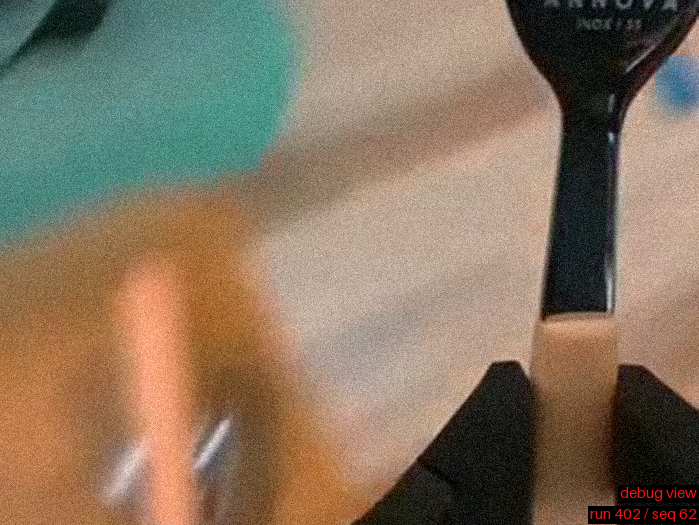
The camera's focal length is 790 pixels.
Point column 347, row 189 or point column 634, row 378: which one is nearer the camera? point column 634, row 378
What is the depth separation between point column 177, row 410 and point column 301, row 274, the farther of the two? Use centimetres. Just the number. 4.3
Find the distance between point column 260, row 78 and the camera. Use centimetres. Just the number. 32.7
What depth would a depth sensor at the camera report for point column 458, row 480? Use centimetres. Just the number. 7.1
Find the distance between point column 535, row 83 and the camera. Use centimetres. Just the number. 32.9
